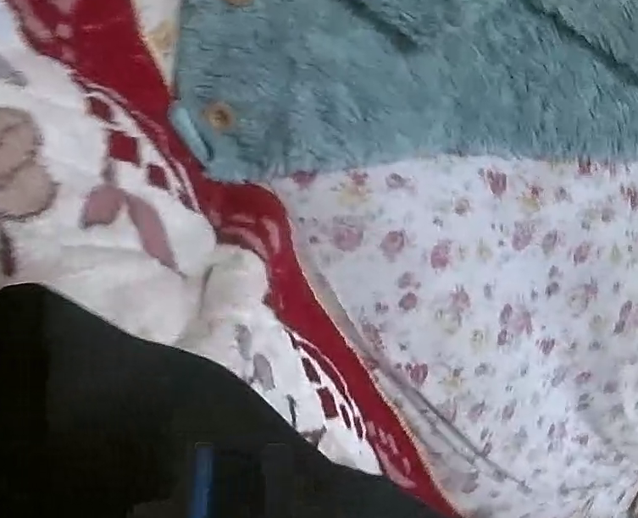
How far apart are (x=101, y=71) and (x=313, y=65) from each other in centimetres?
17.9

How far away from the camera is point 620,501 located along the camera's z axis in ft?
2.796

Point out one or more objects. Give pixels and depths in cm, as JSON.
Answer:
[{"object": "teal fuzzy cardigan", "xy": [452, 57], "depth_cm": 48.3}, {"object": "black pants", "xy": [36, 426], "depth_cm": 13.8}, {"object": "white sheet", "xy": [512, 292], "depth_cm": 61.3}]

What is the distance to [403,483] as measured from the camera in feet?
1.616

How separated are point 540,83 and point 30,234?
1.688 feet

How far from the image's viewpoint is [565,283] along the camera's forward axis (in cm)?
63.4

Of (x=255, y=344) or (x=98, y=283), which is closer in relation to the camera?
(x=98, y=283)

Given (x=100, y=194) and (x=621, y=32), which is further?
(x=621, y=32)

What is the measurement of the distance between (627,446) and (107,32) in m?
0.992

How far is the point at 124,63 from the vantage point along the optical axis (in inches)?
14.74

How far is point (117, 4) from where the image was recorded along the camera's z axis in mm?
367

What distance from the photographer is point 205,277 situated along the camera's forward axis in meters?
0.315

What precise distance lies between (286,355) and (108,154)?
189mm

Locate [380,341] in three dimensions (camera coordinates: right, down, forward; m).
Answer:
(0.067, 0.088, 0.563)

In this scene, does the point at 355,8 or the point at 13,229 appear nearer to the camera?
the point at 13,229

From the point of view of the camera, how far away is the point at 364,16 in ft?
1.458

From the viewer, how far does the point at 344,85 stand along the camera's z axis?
443 mm

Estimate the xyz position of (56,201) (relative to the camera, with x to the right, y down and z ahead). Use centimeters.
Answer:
(-12.7, -3.2, 23.4)
